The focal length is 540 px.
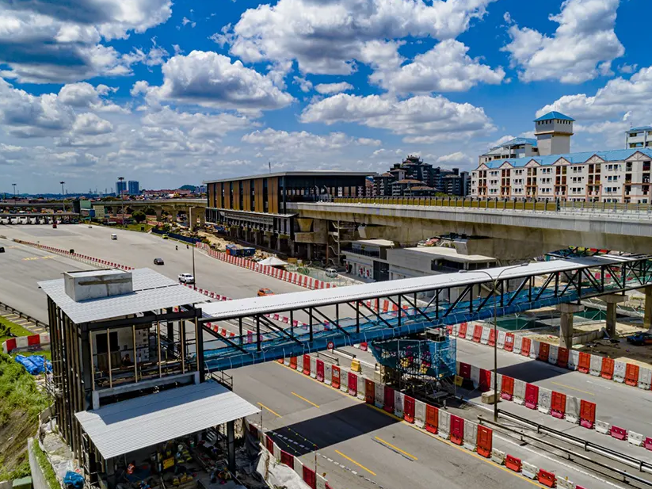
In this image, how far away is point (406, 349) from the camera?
3337 centimetres

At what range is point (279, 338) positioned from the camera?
30337 mm

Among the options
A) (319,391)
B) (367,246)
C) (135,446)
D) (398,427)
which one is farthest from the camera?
(367,246)

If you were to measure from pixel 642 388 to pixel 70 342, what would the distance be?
110ft

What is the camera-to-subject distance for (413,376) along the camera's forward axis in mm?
33616

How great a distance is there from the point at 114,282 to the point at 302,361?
60.4 ft

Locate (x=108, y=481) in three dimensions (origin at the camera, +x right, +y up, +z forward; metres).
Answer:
(-7.95, -8.71, 19.95)

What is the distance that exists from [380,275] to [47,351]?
38.4m

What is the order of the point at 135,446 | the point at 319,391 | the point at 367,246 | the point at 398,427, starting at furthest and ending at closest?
1. the point at 367,246
2. the point at 319,391
3. the point at 398,427
4. the point at 135,446

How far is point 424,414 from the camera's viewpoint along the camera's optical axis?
28537mm

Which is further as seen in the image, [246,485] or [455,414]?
[455,414]

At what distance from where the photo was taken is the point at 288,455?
77.8ft

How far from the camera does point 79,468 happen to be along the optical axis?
24.1m

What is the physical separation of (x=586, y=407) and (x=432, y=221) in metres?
35.1

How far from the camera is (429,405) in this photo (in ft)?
94.9

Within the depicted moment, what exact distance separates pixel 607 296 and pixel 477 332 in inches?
450

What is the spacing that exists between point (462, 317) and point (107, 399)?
71.8 feet

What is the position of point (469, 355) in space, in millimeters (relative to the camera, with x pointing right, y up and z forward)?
(11309, -8754, 42097)

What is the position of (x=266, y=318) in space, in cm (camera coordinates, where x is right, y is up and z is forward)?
(-323, -409, 2966)

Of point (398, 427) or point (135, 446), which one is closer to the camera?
point (135, 446)

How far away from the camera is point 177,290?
1003 inches

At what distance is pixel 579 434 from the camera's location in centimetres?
2738

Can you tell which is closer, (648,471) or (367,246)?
(648,471)
